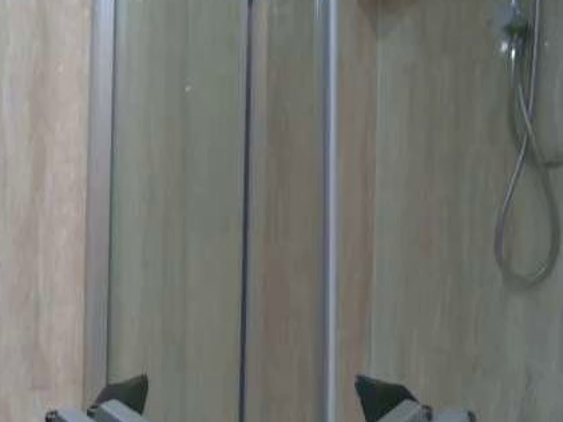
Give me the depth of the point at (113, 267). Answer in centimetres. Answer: 73 cm
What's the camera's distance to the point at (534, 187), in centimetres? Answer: 109 cm
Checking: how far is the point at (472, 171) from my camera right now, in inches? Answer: 47 in
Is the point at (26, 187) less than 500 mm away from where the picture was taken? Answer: No
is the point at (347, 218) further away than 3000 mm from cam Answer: No
